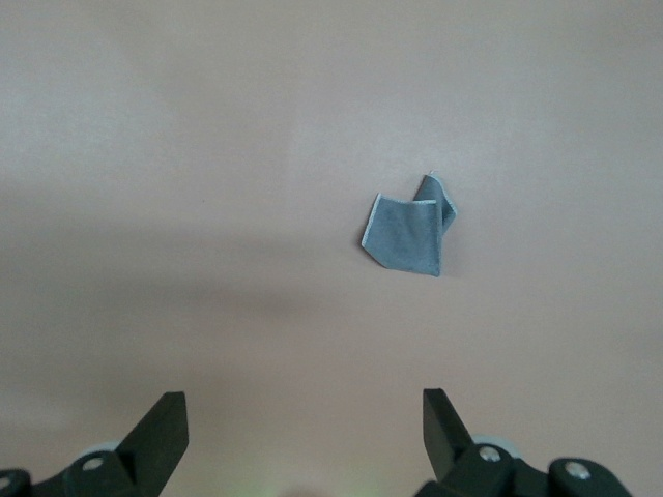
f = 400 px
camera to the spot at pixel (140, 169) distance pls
634 millimeters.

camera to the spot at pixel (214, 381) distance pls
681 millimeters.

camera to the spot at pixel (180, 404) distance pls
157 millimeters.

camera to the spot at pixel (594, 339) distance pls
651 millimeters.

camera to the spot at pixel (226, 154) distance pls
626 millimeters.

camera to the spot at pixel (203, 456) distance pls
702 millimeters.

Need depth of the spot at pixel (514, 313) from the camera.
650 millimeters.

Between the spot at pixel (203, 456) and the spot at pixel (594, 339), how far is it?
694 millimeters.

